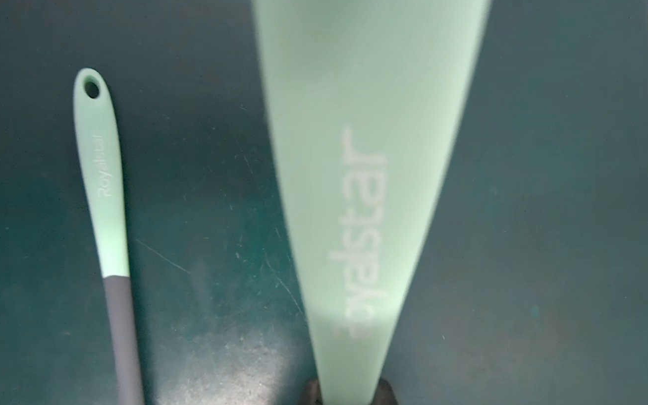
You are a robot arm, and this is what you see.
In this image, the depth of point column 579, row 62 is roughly 29.3 cm.
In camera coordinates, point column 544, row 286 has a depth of 26.7 cm.
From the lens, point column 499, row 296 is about 25.7 cm away.
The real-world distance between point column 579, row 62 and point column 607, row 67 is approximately 3.5 cm.
